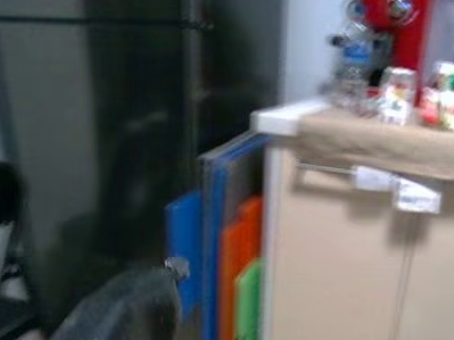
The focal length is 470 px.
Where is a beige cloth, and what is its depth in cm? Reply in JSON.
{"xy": [340, 139], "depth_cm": 84.7}
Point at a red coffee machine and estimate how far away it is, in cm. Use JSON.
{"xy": [421, 16], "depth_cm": 101.9}
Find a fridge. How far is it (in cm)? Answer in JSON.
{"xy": [158, 28], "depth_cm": 86.2}
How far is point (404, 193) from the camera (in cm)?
82.6
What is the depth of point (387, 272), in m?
0.917
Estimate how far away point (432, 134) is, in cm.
79.8
